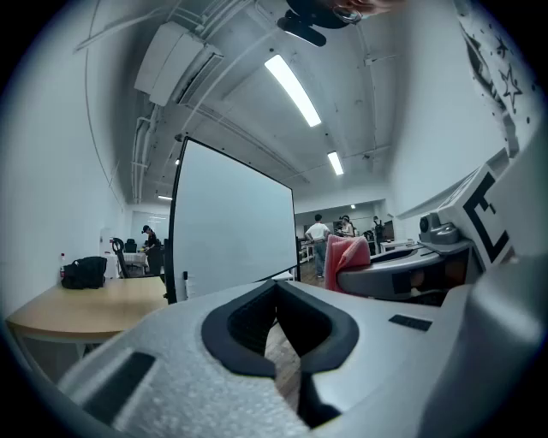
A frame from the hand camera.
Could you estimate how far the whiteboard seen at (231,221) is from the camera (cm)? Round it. 79 cm
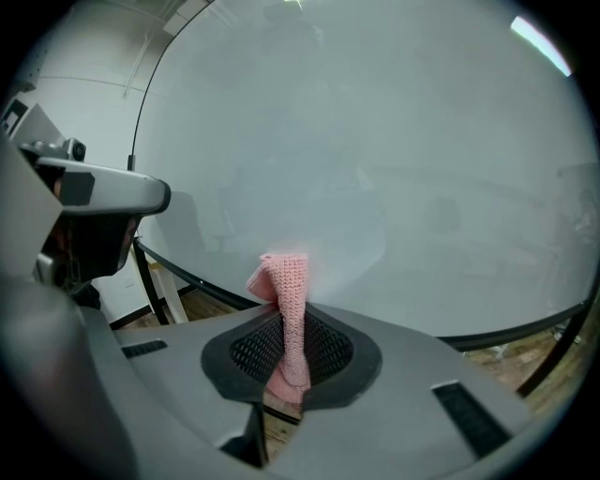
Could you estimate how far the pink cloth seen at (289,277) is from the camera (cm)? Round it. 9 cm
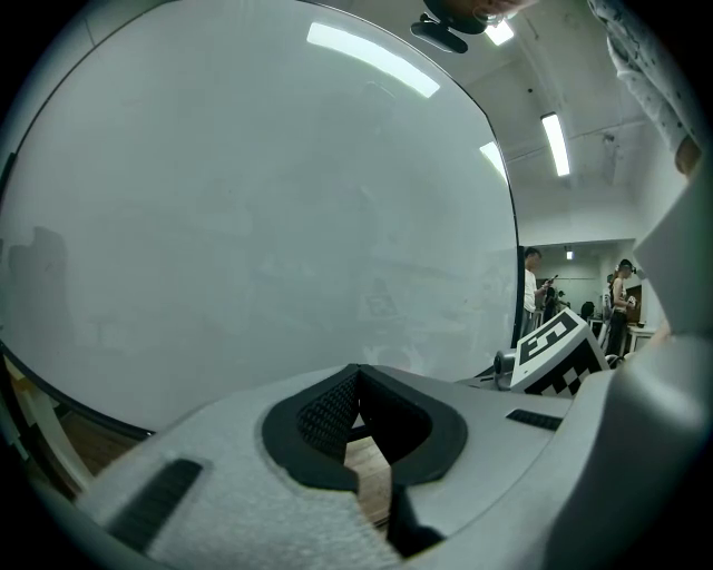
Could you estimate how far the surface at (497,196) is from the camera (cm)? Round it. 33 cm
